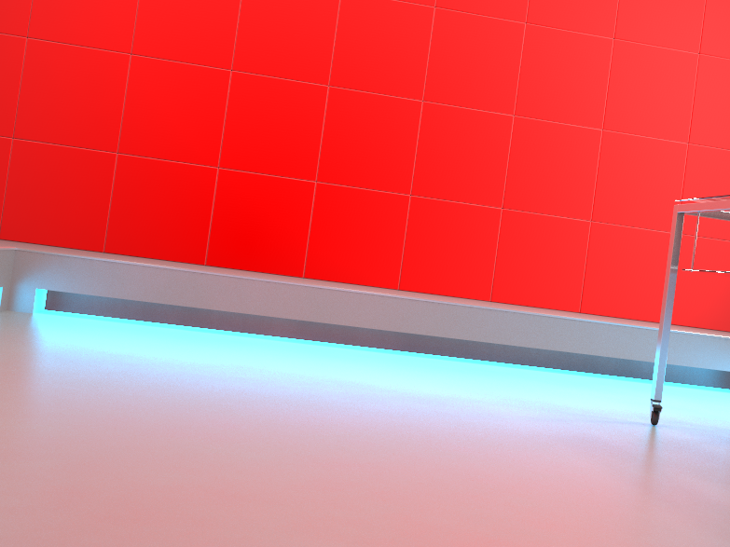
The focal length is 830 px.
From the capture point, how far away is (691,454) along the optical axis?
2.13m

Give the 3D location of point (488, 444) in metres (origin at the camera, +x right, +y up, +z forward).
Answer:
(0.29, -0.39, 1.92)

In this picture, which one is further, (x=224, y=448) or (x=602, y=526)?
(x=224, y=448)

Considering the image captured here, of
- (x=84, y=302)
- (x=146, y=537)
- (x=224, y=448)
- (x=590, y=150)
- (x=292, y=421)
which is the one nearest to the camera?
(x=146, y=537)

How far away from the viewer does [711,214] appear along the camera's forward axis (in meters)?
2.54

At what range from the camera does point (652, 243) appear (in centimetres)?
451

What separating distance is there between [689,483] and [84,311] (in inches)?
101

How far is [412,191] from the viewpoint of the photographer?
4312 millimetres

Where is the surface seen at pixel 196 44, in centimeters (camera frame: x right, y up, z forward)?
(-85, 116, 412)

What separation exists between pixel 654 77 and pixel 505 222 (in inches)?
45.6

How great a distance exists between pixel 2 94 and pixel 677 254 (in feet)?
10.5

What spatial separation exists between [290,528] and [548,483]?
0.65 m

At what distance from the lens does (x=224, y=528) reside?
1.12 m

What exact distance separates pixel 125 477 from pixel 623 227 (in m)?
3.69

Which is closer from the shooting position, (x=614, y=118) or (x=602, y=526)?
(x=602, y=526)

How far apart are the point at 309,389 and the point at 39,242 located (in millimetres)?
2276

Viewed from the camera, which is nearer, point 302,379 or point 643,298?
point 302,379

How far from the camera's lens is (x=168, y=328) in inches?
134

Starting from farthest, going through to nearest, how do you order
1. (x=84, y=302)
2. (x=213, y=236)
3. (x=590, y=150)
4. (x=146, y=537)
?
(x=590, y=150) → (x=213, y=236) → (x=84, y=302) → (x=146, y=537)

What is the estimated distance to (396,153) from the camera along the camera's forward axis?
4.29m

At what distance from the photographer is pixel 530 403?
263 cm

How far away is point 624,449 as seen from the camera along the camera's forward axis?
2068 mm

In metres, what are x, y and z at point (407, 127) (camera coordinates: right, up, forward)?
(0.22, 0.76, 4.29)
